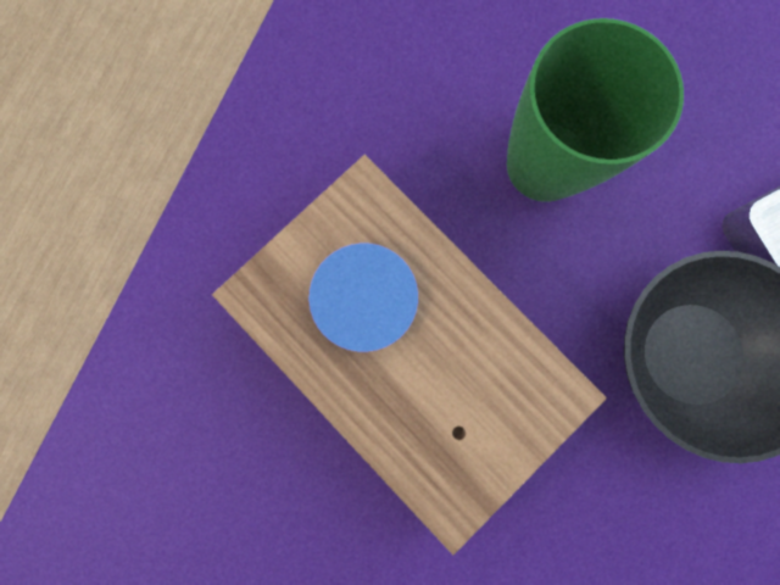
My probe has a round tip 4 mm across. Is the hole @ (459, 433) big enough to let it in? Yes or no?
Yes.
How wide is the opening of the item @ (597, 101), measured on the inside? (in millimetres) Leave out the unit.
65
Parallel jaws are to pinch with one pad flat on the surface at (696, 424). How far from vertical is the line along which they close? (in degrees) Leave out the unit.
48
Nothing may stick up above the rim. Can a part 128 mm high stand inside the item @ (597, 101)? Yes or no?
No.
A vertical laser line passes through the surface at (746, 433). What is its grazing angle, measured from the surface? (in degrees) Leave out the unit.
33
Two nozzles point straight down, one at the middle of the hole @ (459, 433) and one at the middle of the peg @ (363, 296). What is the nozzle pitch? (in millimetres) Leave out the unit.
81
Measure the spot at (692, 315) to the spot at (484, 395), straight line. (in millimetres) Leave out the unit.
148
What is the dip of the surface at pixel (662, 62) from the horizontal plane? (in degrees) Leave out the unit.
88
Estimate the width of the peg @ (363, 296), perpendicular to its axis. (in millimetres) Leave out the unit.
53
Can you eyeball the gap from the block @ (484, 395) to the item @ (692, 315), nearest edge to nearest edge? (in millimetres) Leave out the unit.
20
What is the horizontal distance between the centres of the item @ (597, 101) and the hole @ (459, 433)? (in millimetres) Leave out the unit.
168
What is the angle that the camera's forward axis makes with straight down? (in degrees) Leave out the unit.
7
